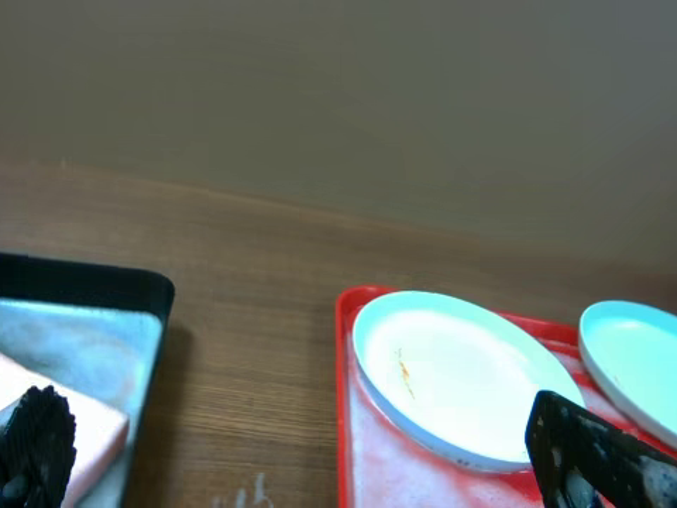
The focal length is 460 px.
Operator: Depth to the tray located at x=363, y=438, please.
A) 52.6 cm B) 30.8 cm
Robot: B) 30.8 cm
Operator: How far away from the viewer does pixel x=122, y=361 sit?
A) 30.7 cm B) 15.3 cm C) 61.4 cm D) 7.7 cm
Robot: A) 30.7 cm
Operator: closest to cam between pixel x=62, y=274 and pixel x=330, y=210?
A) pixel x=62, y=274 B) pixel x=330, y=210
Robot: A) pixel x=62, y=274
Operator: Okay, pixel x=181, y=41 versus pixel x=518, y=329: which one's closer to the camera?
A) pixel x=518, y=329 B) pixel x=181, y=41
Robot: A) pixel x=518, y=329
